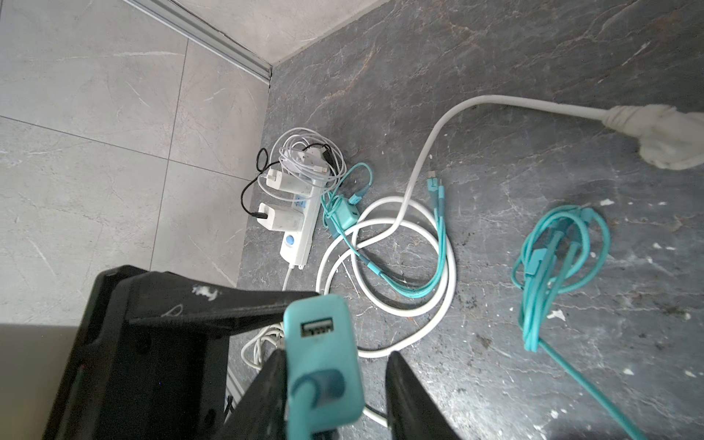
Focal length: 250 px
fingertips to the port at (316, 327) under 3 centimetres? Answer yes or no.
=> Yes
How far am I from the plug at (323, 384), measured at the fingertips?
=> About 1.1 centimetres
